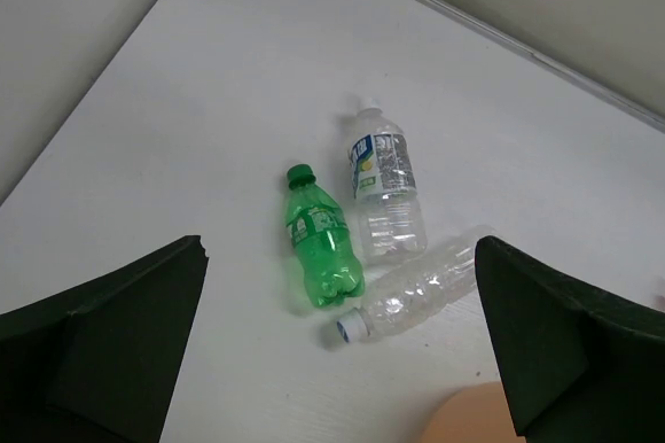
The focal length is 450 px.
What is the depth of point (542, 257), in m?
0.593
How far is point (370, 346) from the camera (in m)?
0.489
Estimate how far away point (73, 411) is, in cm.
8.1
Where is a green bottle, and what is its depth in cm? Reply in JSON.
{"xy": [315, 223], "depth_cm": 46.1}
